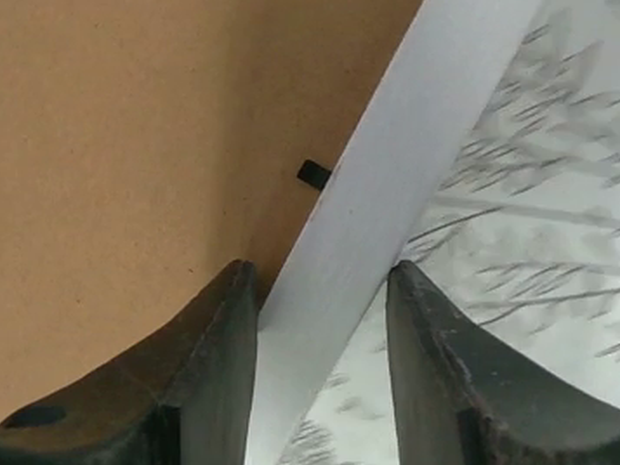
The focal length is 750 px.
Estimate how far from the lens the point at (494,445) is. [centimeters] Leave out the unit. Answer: 6.3
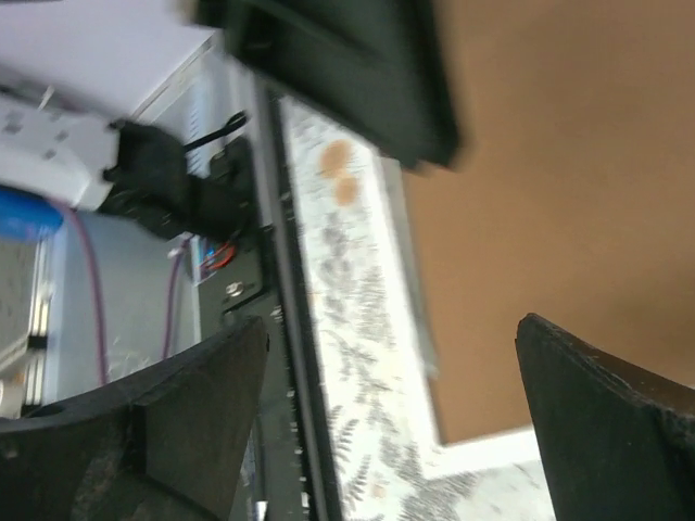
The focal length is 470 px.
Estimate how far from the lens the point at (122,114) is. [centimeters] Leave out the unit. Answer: 78.3
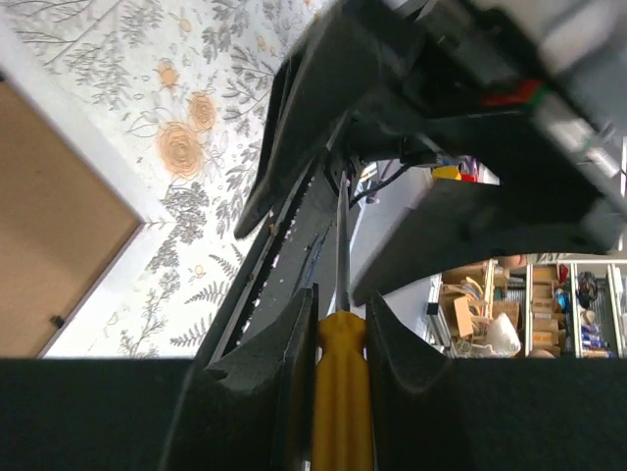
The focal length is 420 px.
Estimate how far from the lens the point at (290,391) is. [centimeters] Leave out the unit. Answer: 6.5
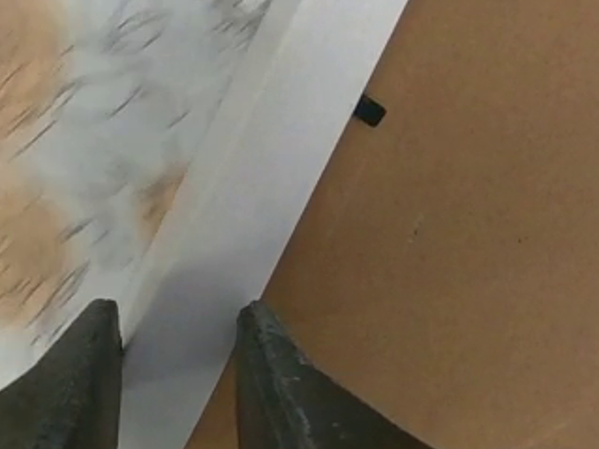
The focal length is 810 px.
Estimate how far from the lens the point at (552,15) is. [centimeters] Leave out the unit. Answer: 17.9
